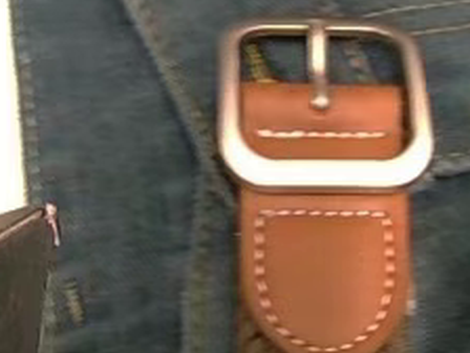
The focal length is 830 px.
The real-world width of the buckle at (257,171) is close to 1.6 in.
